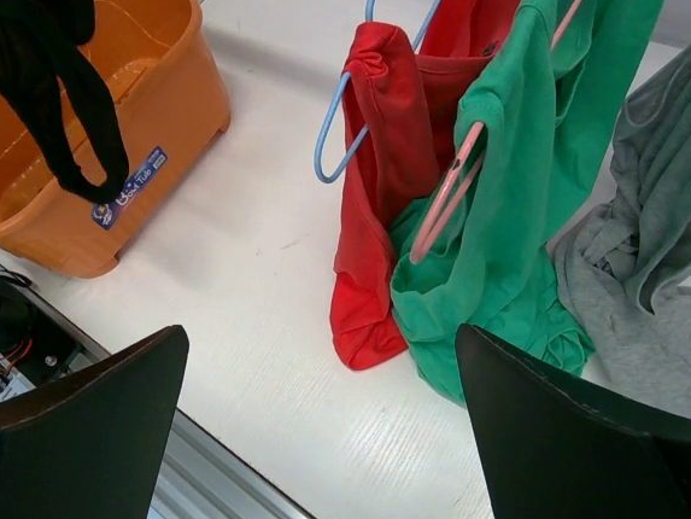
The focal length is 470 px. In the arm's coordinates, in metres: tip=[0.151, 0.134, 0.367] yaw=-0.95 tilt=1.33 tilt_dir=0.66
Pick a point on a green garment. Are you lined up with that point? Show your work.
Green garment: at (548, 106)
Where the gripper would land, going straight down: (391, 451)
Gap right in the image ≈ 0.101 m
Gap up in the image ≈ 0.119 m
Image right, in the arm's axes = (cos(yaw), sin(yaw)) = (cos(-0.95), sin(-0.95)) = (0.582, -0.813)
Image up, in the arm's axes = (-sin(yaw), cos(yaw)) = (0.813, 0.582)
Move = gap right × image right + gap up × image up = 0.101 × (0.582, -0.813) + 0.119 × (0.813, 0.582) = (0.156, -0.013) m
New position = tip + move = (0.151, 0.134) + (0.156, -0.013) = (0.307, 0.121) m
Distance to move = √(0.156² + (-0.013)²) = 0.157 m
Lined up (within 0.02 m)? 0.157 ≥ 0.02, so no
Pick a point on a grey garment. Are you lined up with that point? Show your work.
Grey garment: at (624, 263)
Where the gripper would land, going straight down: (391, 451)
Gap right in the image ≈ 0.237 m
Gap up in the image ≈ 0.158 m
Image right, in the arm's axes = (cos(yaw), sin(yaw)) = (cos(-0.95), sin(-0.95)) = (0.582, -0.813)
Image up, in the arm's axes = (-sin(yaw), cos(yaw)) = (0.813, 0.582)
Move = gap right × image right + gap up × image up = 0.237 × (0.582, -0.813) + 0.158 × (0.813, 0.582) = (0.266, -0.101) m
New position = tip + move = (0.151, 0.134) + (0.266, -0.101) = (0.417, 0.033) m
Distance to move = √(0.266² + (-0.101)²) = 0.285 m
Lined up (within 0.02 m)? 0.285 ≥ 0.02, so no
